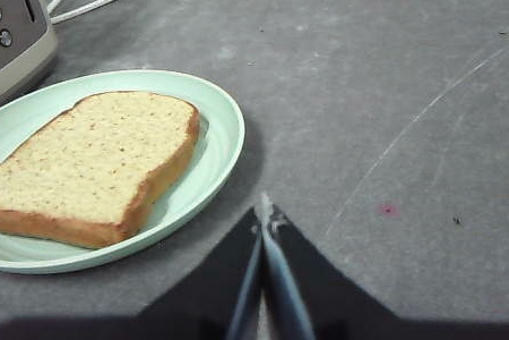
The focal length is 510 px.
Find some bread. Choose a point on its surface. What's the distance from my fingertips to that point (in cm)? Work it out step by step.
Where the fingertips would meet: pixel (264, 219), depth ≈ 13.4 cm
Bread: pixel (83, 181), depth ≈ 30.2 cm
Forward = object depth - fingertip depth = 30.2 - 13.4 = 16.8 cm
Right of the fingertips ≈ -10.7 cm
Down from the fingertips ≈ 1.0 cm
Total distance = sqrt(forward^2 + right^2 + down^2) = sqrt(16.8^2 + (-10.7)^2 + 1.0^2) = 19.9 cm
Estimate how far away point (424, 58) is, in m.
0.436
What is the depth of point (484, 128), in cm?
34.9
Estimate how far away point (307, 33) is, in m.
0.499
